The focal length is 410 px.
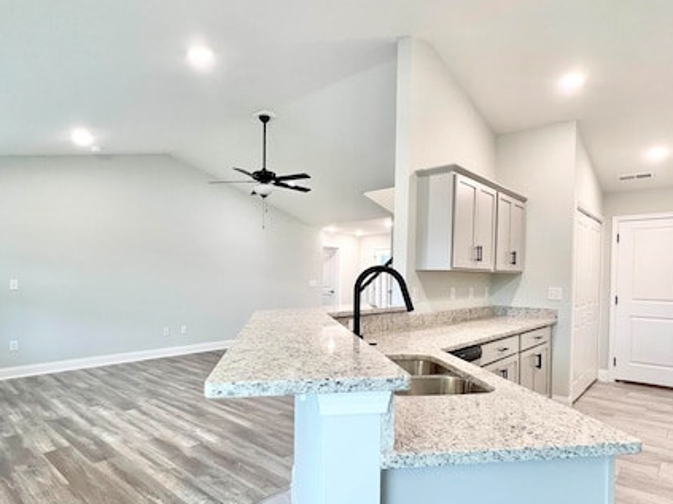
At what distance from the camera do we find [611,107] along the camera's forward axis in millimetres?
3850

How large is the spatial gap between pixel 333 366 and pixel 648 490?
9.02 feet

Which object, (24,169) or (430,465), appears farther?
(24,169)

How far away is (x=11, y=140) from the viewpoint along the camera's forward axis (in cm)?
462

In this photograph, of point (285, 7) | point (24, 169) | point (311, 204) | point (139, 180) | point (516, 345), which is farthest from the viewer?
point (311, 204)

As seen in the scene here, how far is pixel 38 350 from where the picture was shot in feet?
17.5

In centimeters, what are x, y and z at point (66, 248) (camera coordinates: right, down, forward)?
(-370, -1, 568)

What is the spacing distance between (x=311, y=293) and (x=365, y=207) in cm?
253

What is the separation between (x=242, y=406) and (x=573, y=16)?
414 cm

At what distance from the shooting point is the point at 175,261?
680 centimetres

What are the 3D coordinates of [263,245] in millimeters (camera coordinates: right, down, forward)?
(-1434, -79, 8130)

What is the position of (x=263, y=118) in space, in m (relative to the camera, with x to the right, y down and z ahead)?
(-0.85, -1.53, 4.97)

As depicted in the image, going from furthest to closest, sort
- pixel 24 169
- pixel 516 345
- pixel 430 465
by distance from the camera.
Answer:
1. pixel 24 169
2. pixel 516 345
3. pixel 430 465

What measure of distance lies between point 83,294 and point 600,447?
6.41m

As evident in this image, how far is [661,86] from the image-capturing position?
3466mm

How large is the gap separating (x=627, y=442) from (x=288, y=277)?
7.79 m

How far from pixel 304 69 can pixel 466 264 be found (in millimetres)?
2169

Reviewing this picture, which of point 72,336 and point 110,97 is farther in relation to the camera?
point 72,336

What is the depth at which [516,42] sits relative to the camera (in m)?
3.15

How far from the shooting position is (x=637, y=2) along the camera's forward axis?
2.65 meters

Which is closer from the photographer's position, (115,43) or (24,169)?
(115,43)

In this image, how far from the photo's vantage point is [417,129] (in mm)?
3241

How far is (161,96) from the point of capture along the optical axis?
4056 mm
